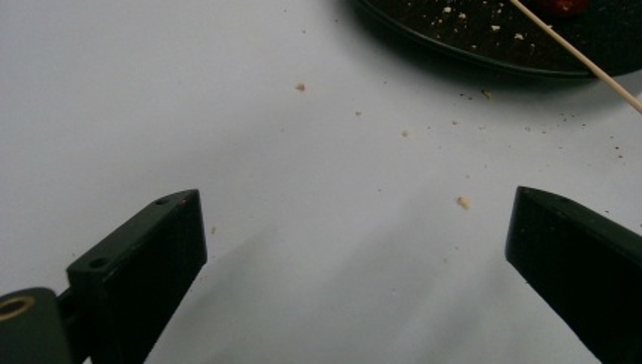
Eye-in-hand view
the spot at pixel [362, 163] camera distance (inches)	5.6
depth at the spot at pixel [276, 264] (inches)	4.6
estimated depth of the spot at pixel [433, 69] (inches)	7.1
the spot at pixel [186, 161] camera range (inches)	5.4
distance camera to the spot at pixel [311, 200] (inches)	5.1
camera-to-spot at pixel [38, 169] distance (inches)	5.1
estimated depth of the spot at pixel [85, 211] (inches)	4.8
